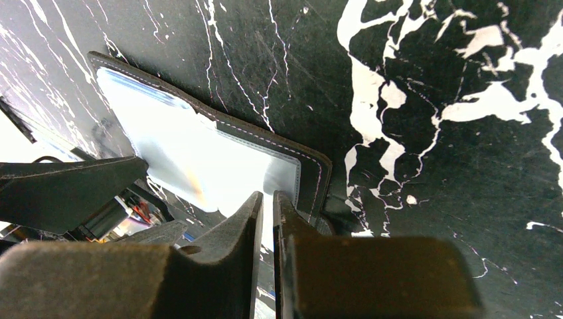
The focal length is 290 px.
From the viewpoint of this photo, the spot at (202, 64) is 12.6 cm away.
The spot at (202, 64) lies at a distance from the spot at (259, 124) of about 3.6 cm.
The camera sees the spot at (157, 84) at a depth of 14.9 cm.
In the comparison between the spot at (289, 224) and the spot at (259, 124), the closer to the camera is the spot at (289, 224).
The estimated depth of the spot at (301, 131) from the camera is 11.8 cm.
In the comparison between the spot at (85, 66) and the spot at (146, 180), the closer to the camera is the spot at (85, 66).
The distance separating the spot at (157, 84) and the spot at (85, 66) is roughly 9.1 cm.
